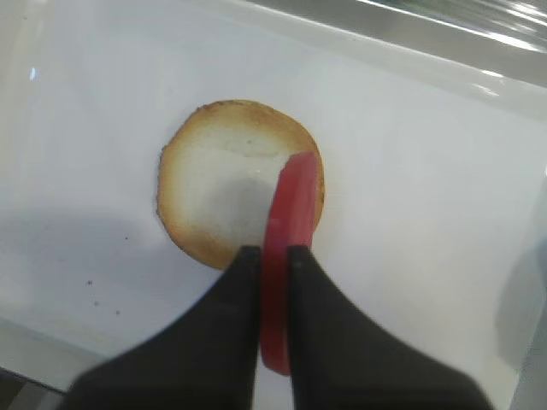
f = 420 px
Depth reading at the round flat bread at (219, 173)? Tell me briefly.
Looks like 228 mm.
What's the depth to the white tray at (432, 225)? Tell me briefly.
Its depth is about 242 mm.
